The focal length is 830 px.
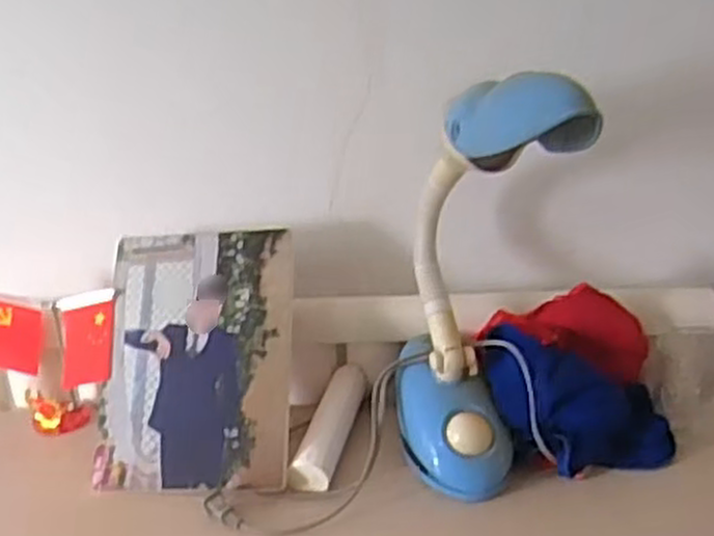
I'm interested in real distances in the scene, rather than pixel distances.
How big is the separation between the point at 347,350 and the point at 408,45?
1.054 ft

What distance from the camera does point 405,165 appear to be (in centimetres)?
86.5

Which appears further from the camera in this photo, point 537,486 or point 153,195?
point 153,195

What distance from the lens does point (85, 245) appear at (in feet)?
3.139

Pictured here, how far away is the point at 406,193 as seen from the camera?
2.870 ft

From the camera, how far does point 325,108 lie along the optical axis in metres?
0.863

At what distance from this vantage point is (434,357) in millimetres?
767

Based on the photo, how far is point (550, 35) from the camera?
779 millimetres

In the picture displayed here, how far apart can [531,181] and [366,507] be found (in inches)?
13.83

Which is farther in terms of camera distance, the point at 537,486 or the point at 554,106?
the point at 537,486

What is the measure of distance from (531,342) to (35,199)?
58.7cm

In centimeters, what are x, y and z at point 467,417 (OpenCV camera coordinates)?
(9.9, 13.3, 74.6)

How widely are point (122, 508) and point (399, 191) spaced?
0.409 metres

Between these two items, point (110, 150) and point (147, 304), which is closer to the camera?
point (147, 304)

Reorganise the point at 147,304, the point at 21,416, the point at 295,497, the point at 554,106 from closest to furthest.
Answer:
the point at 554,106 → the point at 295,497 → the point at 147,304 → the point at 21,416

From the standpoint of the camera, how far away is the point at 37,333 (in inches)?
34.77

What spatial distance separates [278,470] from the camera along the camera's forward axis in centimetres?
74.3

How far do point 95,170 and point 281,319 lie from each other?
324 millimetres

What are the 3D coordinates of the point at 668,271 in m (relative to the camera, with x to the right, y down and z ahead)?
(0.309, 0.004, 0.827)

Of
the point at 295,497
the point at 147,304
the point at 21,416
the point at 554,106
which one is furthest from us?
the point at 21,416

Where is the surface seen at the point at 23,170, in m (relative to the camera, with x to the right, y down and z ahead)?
(-0.389, -0.113, 0.973)

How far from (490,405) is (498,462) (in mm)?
52

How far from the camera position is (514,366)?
757mm
